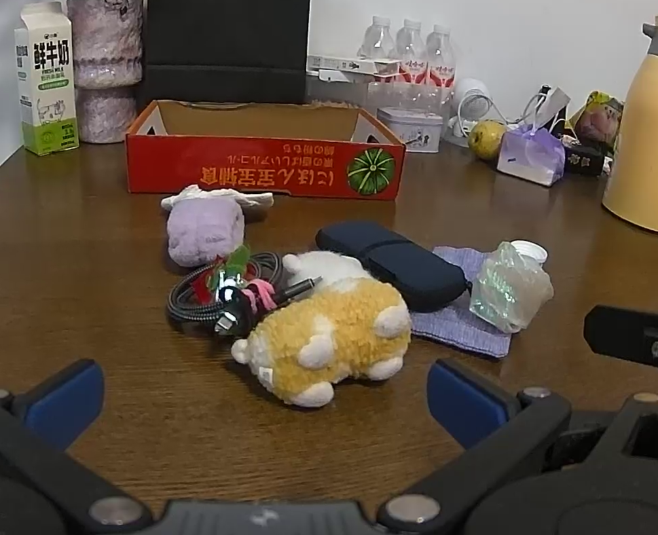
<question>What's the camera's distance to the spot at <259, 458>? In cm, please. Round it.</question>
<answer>25 centimeters</answer>
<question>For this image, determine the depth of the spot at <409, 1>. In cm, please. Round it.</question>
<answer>85 centimeters</answer>
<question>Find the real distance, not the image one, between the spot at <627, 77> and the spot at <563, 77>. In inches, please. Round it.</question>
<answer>9 inches</answer>
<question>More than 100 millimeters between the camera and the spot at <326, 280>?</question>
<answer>Yes</answer>
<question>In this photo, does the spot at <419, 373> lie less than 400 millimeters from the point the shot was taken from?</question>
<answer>Yes</answer>
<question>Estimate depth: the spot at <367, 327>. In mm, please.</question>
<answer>292 millimeters</answer>
